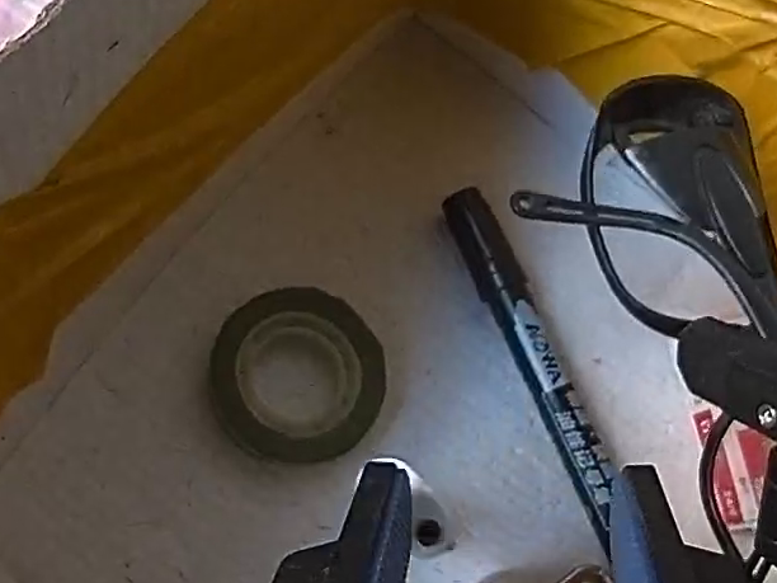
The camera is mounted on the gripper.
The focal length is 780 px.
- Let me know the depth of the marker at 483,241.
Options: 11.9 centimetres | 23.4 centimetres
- 23.4 centimetres
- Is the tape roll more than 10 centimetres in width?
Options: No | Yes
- No
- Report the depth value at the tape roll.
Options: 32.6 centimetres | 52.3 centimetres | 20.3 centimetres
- 20.3 centimetres
